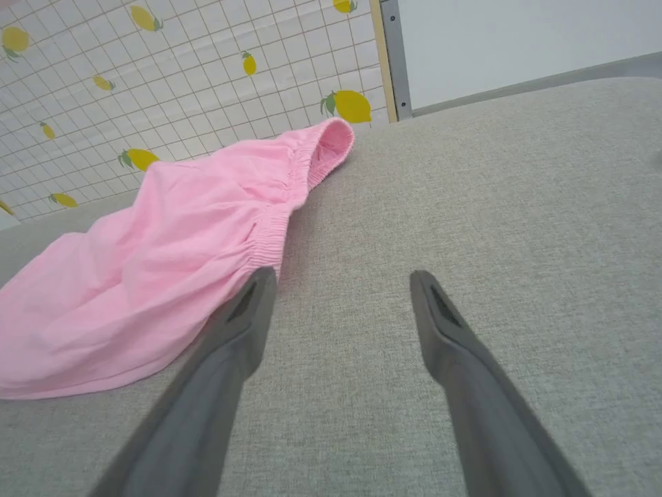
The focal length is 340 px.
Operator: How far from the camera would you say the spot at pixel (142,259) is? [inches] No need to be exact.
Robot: ~8 inches
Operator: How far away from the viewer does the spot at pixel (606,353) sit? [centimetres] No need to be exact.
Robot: ~15 centimetres
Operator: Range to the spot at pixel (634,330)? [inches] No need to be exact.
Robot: ~6 inches
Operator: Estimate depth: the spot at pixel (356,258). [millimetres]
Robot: ~226 millimetres
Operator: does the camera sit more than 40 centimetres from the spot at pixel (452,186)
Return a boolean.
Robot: false
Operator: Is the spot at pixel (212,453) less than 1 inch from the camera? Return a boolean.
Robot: false
